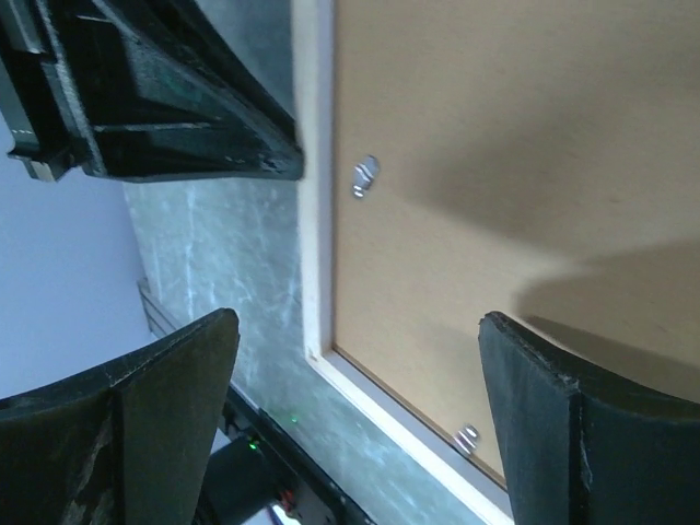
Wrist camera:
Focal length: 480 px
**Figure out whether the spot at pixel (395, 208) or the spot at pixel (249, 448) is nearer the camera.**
The spot at pixel (395, 208)

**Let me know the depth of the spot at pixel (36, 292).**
0.525 m

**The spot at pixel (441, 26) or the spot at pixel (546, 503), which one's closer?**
The spot at pixel (546, 503)

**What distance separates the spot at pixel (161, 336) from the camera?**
0.605 m

